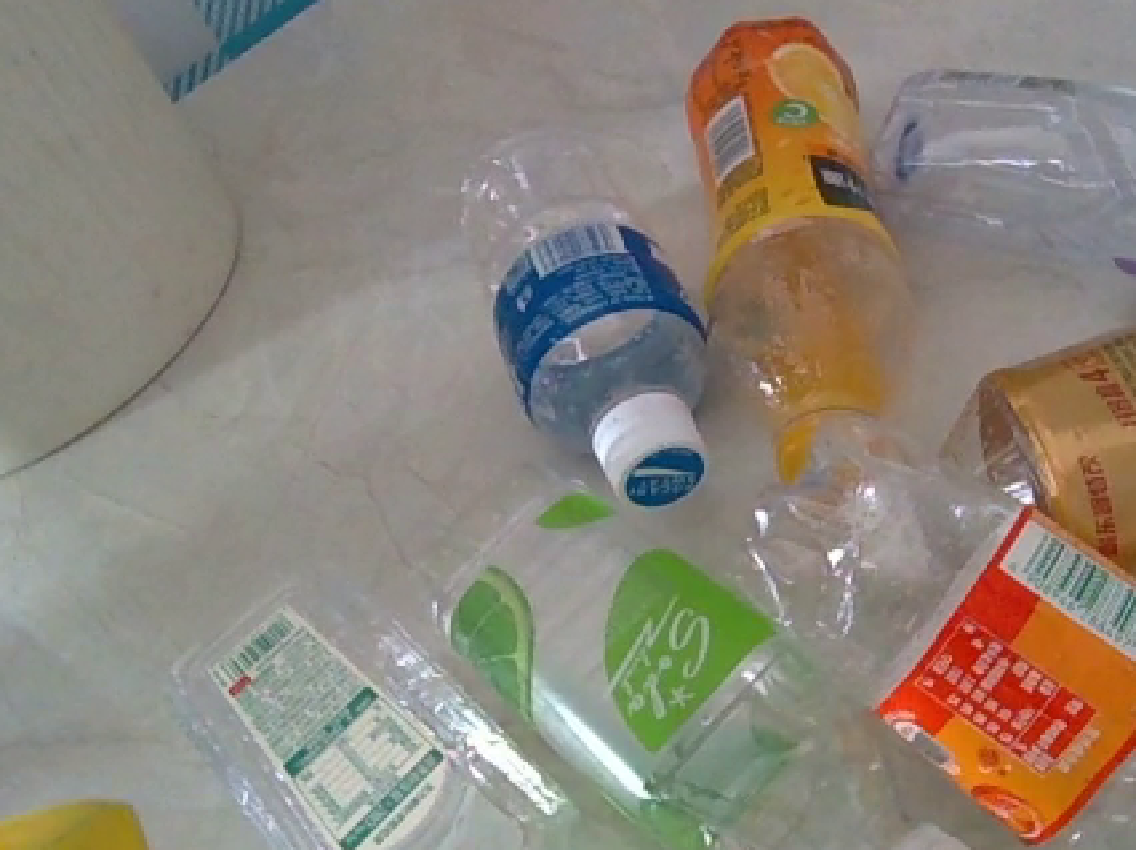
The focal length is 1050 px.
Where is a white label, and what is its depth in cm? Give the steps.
Location: (356, 758)
Edges: (280, 773), (377, 693)
Size in pixels = √((377 - 280)² + (773 - 693)²) = 126 px
Real size ≈ 2.8 cm
Distance = focal length × real size / size in pixels = 1050 × 2.8 / 126 = 23.3 cm
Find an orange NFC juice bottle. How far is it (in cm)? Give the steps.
Location: (806, 278)
Edges: (714, 265), (879, 222)
Size in pixels = √((879 - 714)² + (265 - 222)²) = 171 px
Real size ≈ 5.2 cm
Distance = focal length × real size / size in pixels = 1050 × 5.2 / 171 = 31.9 cm
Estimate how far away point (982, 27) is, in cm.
45.8
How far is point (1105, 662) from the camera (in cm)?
19.9
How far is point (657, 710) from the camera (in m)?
0.232
